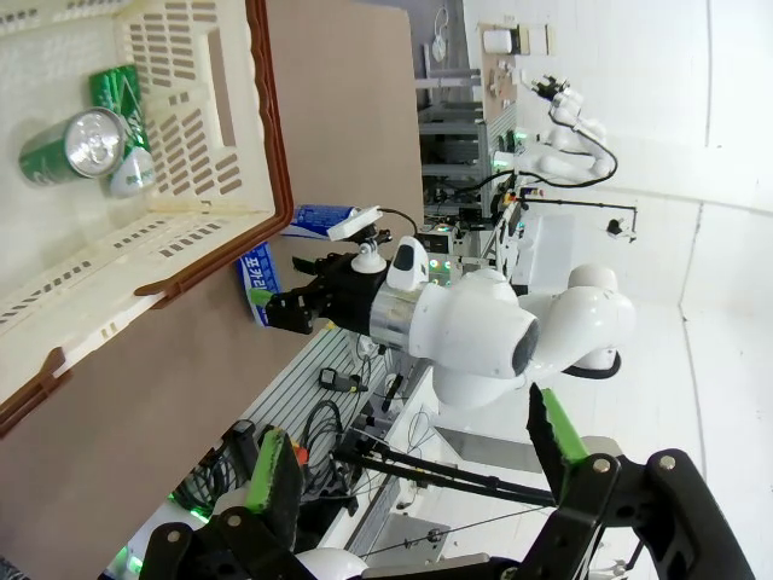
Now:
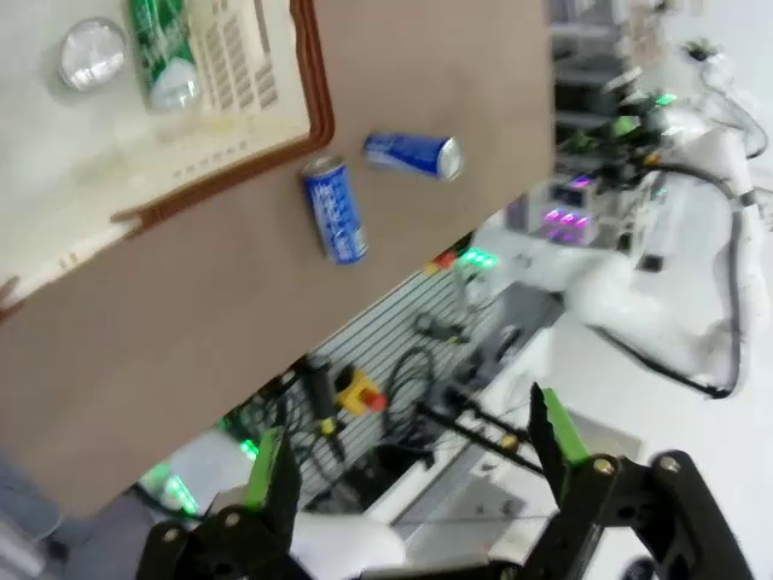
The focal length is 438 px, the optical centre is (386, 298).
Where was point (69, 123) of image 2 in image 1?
[36, 206]
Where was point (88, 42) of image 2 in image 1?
[93, 131]
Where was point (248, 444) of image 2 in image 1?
[196, 511]
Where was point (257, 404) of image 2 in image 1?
[198, 471]
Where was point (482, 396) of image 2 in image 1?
[388, 438]
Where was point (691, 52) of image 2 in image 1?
[539, 91]
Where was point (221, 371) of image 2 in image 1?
[175, 438]
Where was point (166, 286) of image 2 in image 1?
[124, 361]
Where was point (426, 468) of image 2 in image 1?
[351, 513]
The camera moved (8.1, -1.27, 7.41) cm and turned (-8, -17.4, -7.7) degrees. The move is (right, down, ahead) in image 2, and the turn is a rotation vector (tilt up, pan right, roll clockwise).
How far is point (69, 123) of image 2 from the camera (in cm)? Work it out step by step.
Match in image 1: (36, 206)
Lens distortion: too large to triangulate
Depth ≈ 29.9 cm
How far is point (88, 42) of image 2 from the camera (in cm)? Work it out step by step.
Match in image 1: (93, 131)
Lens distortion: too large to triangulate
Depth ≈ 19.7 cm
